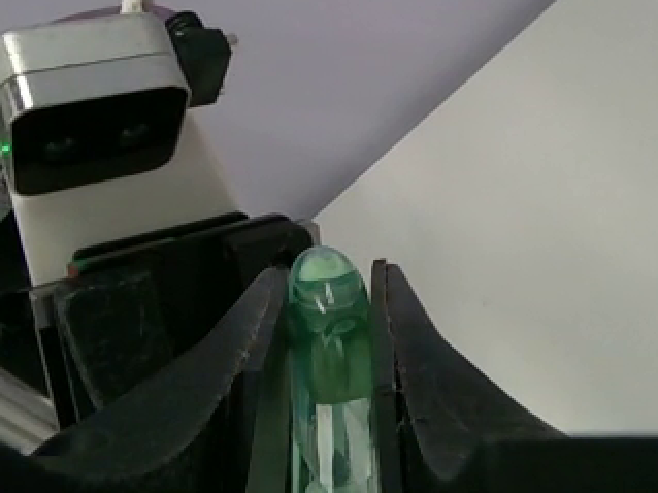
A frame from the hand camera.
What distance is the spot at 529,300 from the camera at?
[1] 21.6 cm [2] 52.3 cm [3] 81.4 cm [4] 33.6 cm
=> [2]
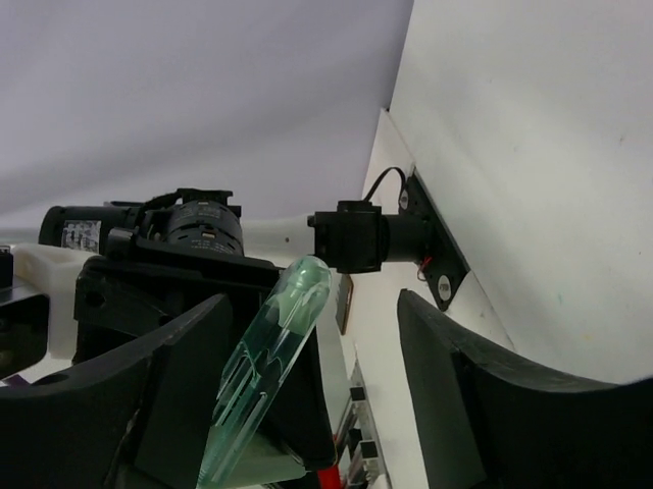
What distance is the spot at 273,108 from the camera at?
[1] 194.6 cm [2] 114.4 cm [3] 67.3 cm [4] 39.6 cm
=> [3]
